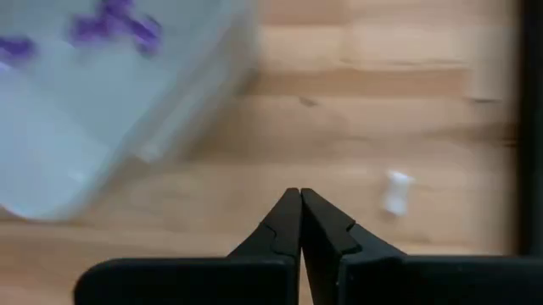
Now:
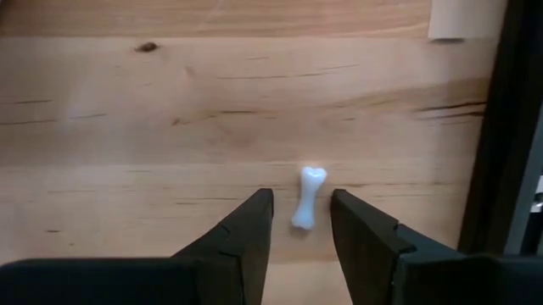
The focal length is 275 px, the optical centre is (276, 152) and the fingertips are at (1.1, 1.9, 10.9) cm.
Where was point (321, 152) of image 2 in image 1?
[401, 163]
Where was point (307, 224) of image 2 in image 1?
[396, 210]
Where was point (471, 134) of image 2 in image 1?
[509, 158]
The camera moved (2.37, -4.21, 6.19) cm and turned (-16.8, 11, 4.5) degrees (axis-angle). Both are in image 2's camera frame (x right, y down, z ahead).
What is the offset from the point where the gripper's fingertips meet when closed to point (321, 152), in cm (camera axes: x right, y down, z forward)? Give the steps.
Same point in image 1: (401, 163)
Lens distortion: small
With the camera's turn undone = (401, 163) rotated by (16.8, -11, -4.5) degrees = (342, 75)
Disparity in y = 75 − 152 = -77 px
Pixels from centre = 75 − 152 = -77 px
Depth = (focal length × move down − pixels from centre × move ahead) / disparity = (275 × (-4.21) − (-77) × 6.19) / (-77) = (-1157.75 − (-476.63)) / (-77) = -681.12 / (-77) = 8.8 cm
Right of the camera = (x − centre x) × depth / focal length = (321 − 276) × 8.8 / 275 = 1.4 cm
Down from the camera = (y − centre y) × depth / focal length = (152 − 152) × 8.8 / 275 = 0.0 cm
Offset = (right, down, depth) − fingertips = (1.4, 0.0, 8.8) − (1.1, 1.9, 10.9) = (0.3, -1.9, -2.1) cm
If I closed now, would that point be between the fingertips? no
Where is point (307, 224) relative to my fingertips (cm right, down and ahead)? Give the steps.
Same point in image 1: (396, 210)
Lens distortion: small
With the camera's turn undone = (396, 210) rotated by (16.8, -11, -4.5) degrees = (337, 120)
Disparity in y = 120 − 224 = -104 px
Pixels from centre = 120 − 152 = -32 px
Depth = (focal length × move down − pixels from centre × move ahead) / disparity = (275 × (-4.21) − (-32) × 6.19) / (-104) = (-1157.75 − (-198.08)) / (-104) = -959.67 / (-104) = 9.2 cm
Right of the camera = (x − centre x) × depth / focal length = (307 − 276) × 9.2 / 275 = 1.0 cm
Down from the camera = (y − centre y) × depth / focal length = (224 − 152) × 9.2 / 275 = 2.4 cm
Offset = (right, down, depth) − fingertips = (1.0, 2.4, 9.2) − (1.1, 1.9, 10.9) = (-0.1, 0.5, -1.7) cm
If I closed now, would that point be between the fingertips? yes
